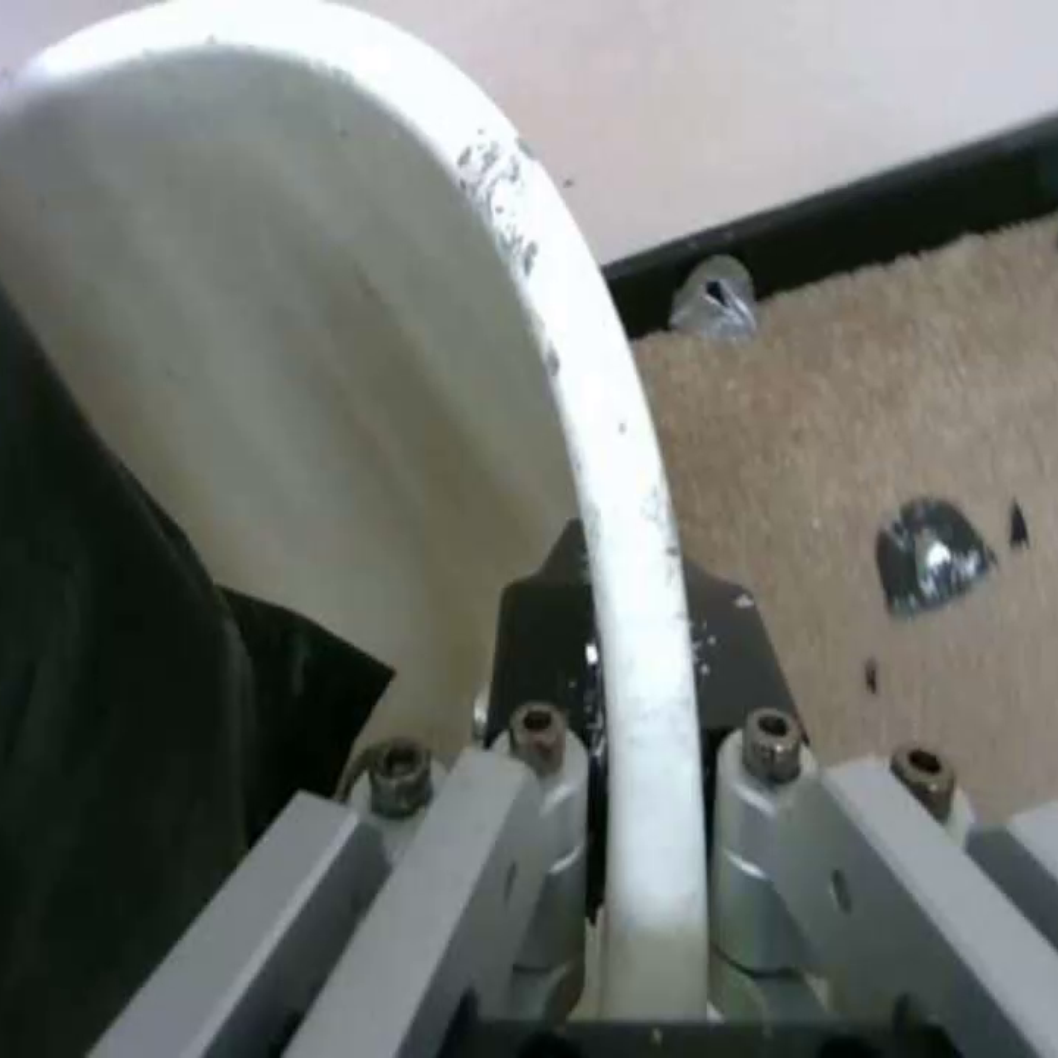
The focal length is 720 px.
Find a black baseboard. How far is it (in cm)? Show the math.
Pixel: (1023, 174)
Opposite edges: (937, 158), (962, 234)
Size in the image = √((962 − 937)² + (234 − 158)²) = 80 px
True size ≈ 4.9 cm
Distance = focal length × true size ÷ size in the image = 720 × 4.9 ÷ 80 = 44.1 cm
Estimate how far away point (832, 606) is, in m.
0.413
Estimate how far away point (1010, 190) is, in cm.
44.3
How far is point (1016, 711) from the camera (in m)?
0.367
